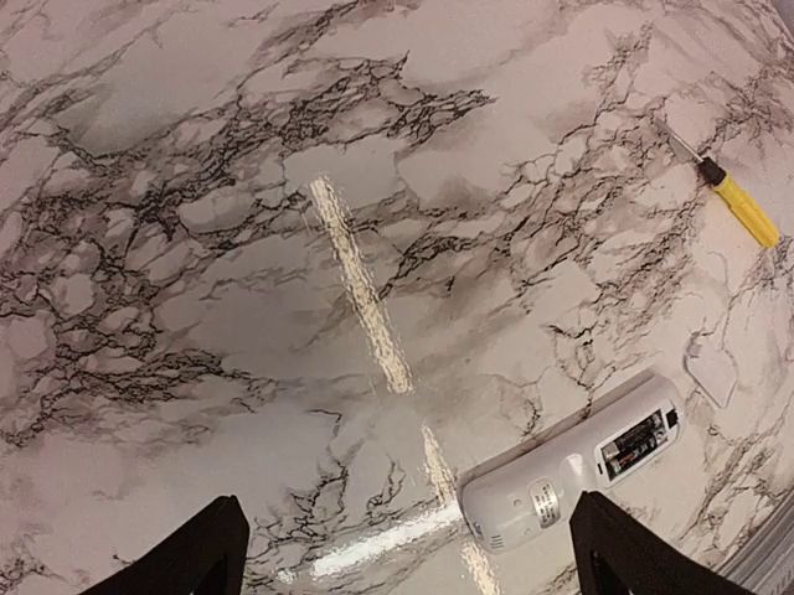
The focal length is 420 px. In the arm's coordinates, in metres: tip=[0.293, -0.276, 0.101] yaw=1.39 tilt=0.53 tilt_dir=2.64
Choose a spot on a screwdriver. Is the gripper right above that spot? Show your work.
Screwdriver: pixel (740, 201)
Going straight down, the gripper lands at: (371, 435)
Offset right in the image ≈ 0.266 m
Offset up in the image ≈ 0.137 m
Image right, in the arm's axes = (cos(yaw), sin(yaw)) = (cos(1.39), sin(1.39)) = (0.180, 0.984)
Image up, in the arm's axes = (-sin(yaw), cos(yaw)) = (-0.984, 0.180)
Move = offset right × image right + offset up × image up = 0.266 × (0.180, 0.984) + 0.137 × (-0.984, 0.180) = (-0.087, 0.286) m
Target = tip + move = (0.293, -0.276) + (-0.087, 0.286) = (0.206, 0.010) m
Distance to move = √((-0.087)² + 0.286²) = 0.299 m
Lined up (within 0.02 m)? 0.299 ≥ 0.02, so no
